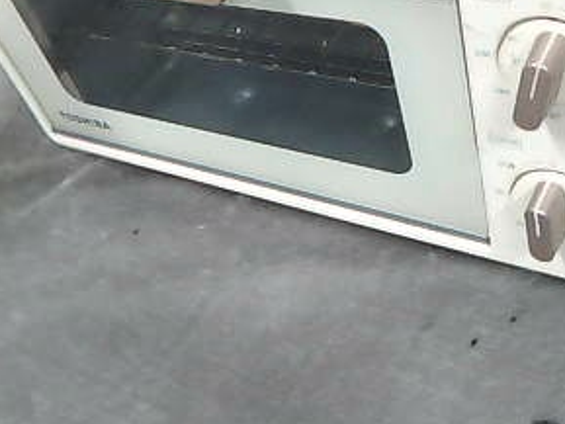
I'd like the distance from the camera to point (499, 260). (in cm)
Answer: Depth: 41.9 cm.
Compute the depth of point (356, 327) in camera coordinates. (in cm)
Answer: Point (356, 327) sits about 44.5 cm away.
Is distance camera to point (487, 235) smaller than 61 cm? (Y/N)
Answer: Y
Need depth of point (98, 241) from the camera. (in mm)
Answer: Roughly 535 mm.
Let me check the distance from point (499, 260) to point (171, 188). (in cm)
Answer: Around 21.9 cm, point to point.
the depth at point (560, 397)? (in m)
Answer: About 0.394 m from the camera.
